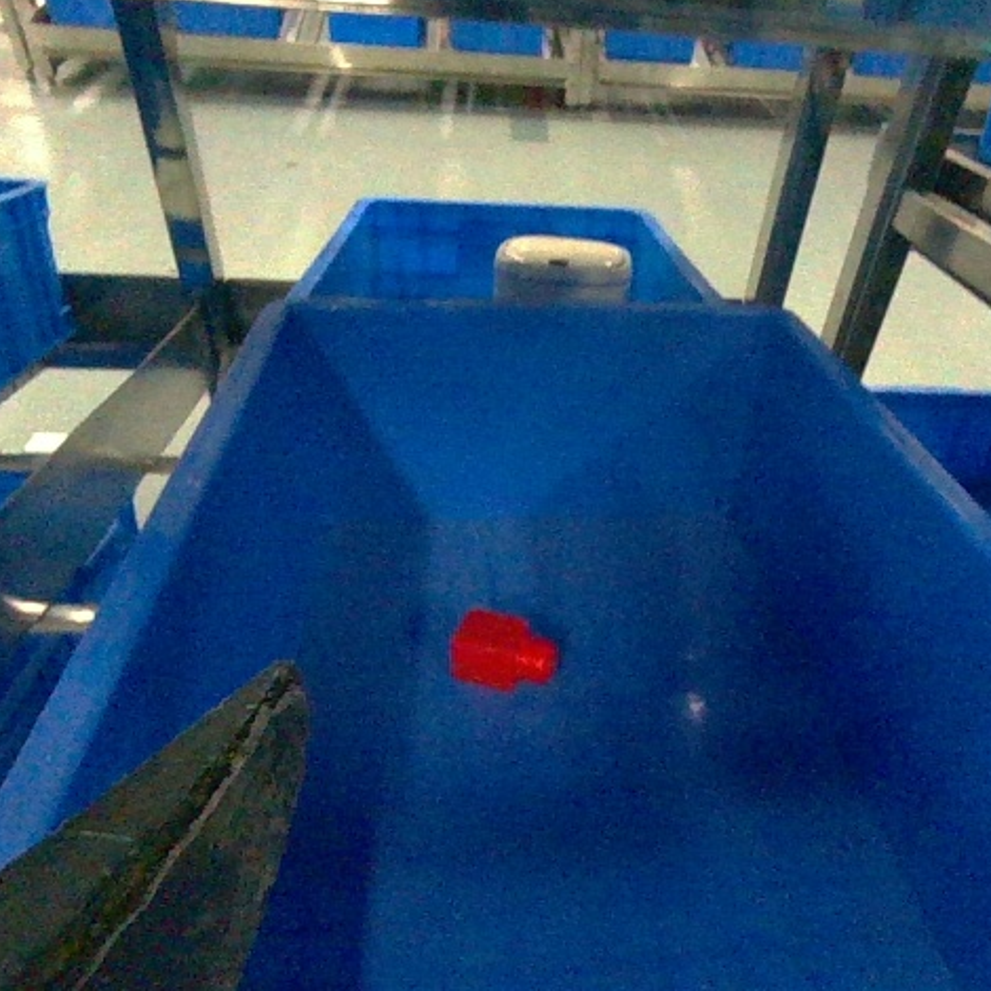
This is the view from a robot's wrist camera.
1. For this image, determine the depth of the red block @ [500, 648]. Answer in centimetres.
~48.9 cm.
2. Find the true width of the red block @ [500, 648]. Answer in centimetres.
~4.5 cm.
